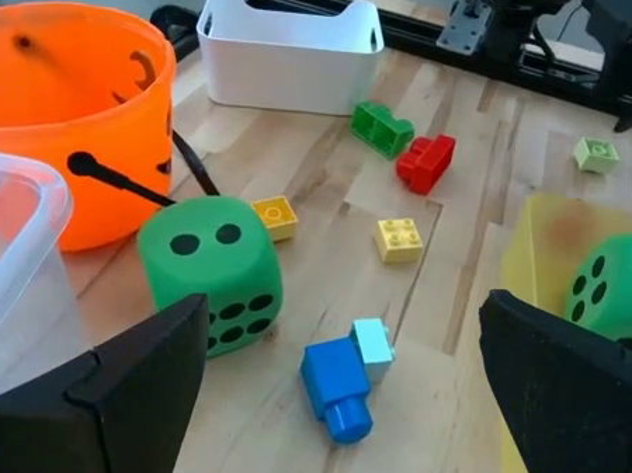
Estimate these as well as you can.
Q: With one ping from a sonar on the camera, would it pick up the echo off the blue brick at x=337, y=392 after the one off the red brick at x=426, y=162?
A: No
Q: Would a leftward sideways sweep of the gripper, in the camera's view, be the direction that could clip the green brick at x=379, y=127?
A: No
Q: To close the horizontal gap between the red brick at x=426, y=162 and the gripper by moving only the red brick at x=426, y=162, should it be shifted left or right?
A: Left
